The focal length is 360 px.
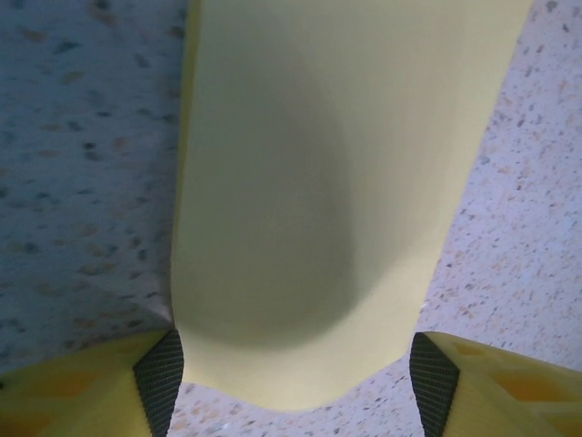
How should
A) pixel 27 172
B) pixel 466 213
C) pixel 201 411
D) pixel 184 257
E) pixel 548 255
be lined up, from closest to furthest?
1. pixel 27 172
2. pixel 184 257
3. pixel 201 411
4. pixel 466 213
5. pixel 548 255

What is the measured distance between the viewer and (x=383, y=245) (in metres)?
0.114

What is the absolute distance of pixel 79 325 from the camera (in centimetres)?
8.0

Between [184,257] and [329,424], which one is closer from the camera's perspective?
[184,257]

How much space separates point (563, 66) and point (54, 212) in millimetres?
157

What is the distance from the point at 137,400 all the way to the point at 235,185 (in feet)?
0.162

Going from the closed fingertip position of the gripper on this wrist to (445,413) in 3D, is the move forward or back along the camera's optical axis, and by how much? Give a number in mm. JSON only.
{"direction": "back", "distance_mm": 20}

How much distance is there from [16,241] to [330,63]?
76mm

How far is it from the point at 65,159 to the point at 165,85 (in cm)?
2.4

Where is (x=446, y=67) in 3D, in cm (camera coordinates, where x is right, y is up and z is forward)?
(4.4, 4.2, 9.8)

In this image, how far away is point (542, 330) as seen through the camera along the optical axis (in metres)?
0.202

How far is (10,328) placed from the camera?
0.074 metres

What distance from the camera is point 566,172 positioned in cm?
14.7

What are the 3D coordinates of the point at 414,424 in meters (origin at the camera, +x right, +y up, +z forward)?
(0.061, -0.103, 0.175)

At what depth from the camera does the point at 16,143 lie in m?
0.062

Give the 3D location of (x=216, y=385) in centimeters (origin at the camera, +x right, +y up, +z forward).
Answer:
(-2.2, -5.0, 10.6)

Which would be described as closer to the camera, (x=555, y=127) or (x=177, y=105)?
(x=177, y=105)

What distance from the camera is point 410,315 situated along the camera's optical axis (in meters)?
0.136

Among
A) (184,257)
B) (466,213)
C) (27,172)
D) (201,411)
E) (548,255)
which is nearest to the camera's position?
(27,172)

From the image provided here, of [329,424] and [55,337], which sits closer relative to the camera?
[55,337]

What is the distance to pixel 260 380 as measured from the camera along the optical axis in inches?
4.44

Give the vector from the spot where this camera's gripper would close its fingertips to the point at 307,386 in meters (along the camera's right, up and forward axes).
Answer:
(0.005, -0.026, 0.032)

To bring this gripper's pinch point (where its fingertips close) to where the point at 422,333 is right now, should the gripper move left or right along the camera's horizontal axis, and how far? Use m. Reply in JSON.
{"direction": "right", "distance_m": 0.031}

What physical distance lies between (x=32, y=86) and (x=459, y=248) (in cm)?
13.6

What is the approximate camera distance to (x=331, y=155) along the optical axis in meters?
0.092

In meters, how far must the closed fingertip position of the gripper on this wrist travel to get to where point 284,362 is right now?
0.025

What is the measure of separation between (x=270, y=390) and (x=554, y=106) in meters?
0.141
